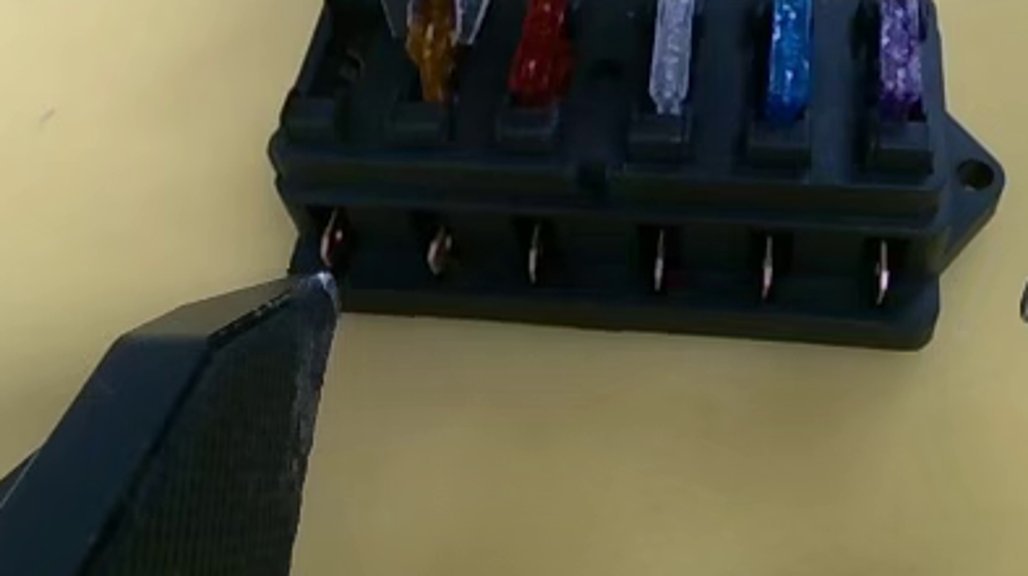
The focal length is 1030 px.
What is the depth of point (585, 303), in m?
0.152
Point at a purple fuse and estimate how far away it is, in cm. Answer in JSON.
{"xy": [898, 3], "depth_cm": 14.5}
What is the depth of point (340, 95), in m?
0.149
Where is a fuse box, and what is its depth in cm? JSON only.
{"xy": [671, 155], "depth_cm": 13.6}
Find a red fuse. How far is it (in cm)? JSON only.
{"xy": [538, 82], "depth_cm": 14.2}
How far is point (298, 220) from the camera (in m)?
0.154
